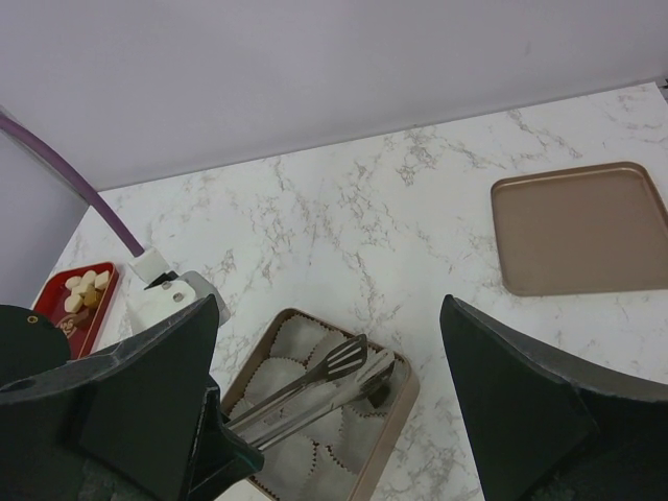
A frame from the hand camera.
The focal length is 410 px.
how far away is the surface at x=374, y=19 from the camera in this shot
Answer:
59.7 centimeters
The surface at x=595, y=132 and the surface at x=80, y=438: which of them is farther from the lens?
Answer:
The surface at x=595, y=132
Kindly provide the distance between the surface at x=80, y=438 and the surface at x=321, y=26.
Answer:
65.9 centimeters
